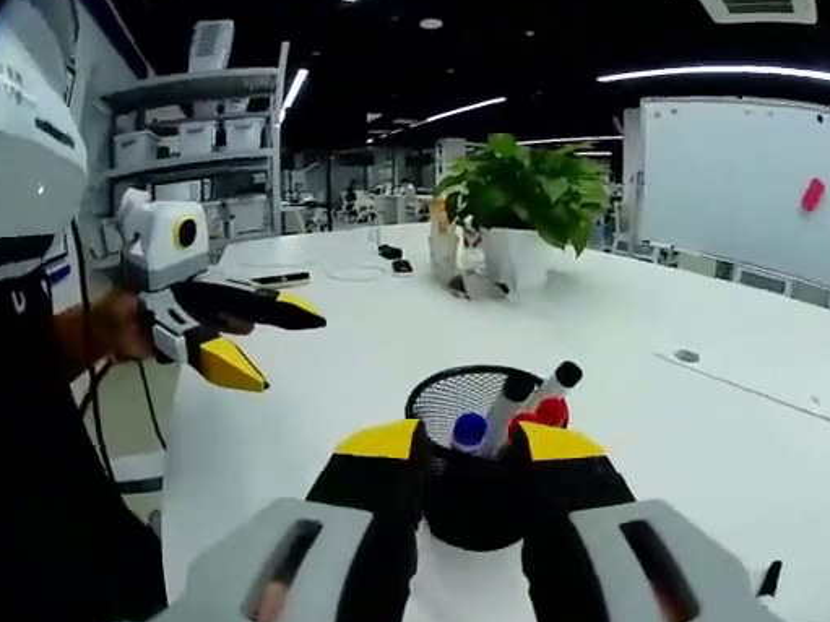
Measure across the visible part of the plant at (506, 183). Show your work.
Physical size ~ 35.8 cm
Edges: (451, 169), (604, 209)
Size in pixels = sqrt((604 - 451)**2 + (209 - 169)**2) = 158 px
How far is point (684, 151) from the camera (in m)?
1.062
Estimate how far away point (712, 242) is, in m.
1.026
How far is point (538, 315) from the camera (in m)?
0.582
